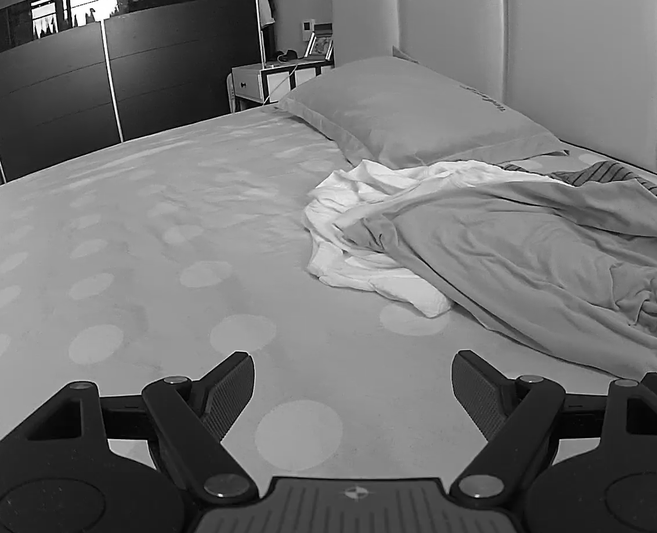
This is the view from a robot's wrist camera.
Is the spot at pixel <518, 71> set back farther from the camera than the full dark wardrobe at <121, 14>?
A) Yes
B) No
B
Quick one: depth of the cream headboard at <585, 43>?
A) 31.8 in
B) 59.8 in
A
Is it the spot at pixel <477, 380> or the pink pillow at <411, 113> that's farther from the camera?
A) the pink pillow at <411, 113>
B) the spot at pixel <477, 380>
A
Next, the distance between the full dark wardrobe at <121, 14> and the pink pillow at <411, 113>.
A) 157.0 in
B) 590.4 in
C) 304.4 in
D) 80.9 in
D
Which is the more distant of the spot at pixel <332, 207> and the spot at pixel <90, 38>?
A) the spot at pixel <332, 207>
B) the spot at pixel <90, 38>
B
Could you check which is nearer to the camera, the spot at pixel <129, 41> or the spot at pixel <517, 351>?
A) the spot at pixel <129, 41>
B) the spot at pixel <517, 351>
B
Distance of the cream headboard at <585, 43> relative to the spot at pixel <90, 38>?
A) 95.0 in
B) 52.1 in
A
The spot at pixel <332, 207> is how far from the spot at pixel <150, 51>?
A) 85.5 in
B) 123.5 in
A
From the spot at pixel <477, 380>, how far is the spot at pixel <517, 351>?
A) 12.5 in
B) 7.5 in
A
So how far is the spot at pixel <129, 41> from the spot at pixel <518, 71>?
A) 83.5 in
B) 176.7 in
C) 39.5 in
A
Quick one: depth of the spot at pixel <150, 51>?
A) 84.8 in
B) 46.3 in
A
